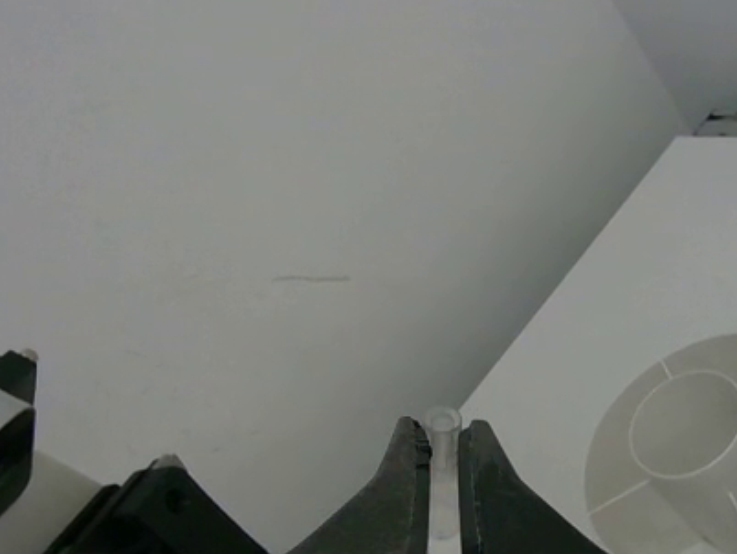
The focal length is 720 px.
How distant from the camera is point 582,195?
2.581 ft

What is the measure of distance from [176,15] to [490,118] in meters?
0.303

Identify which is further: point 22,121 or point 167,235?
point 167,235

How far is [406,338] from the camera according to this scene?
2.424 ft

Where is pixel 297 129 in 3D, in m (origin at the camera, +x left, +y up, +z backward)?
(0.061, 0.131, -0.667)

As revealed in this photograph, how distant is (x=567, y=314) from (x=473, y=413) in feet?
0.414

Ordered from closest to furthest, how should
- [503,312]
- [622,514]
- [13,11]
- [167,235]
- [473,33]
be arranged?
[622,514] < [13,11] < [167,235] < [473,33] < [503,312]

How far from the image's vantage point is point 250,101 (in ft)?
2.128

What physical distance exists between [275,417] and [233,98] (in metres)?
0.295

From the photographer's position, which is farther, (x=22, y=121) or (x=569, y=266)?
(x=569, y=266)

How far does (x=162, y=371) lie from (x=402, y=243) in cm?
25.3

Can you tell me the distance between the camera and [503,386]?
65.0cm

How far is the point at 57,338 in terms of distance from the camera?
24.65 inches

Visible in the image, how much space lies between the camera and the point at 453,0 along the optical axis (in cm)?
69.7

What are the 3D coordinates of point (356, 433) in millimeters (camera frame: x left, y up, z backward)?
(11, -161, -737)

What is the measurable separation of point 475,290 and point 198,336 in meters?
0.283

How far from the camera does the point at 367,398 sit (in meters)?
0.734

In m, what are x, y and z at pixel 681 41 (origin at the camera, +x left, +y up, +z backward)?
(-0.321, 0.243, -0.722)

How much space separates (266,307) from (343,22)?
0.265 m

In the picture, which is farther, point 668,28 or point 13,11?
point 668,28

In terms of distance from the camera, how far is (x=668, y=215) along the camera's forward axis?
2.115 feet

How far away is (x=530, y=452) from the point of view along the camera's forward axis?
0.566m

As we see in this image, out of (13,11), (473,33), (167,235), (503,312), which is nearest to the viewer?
(13,11)
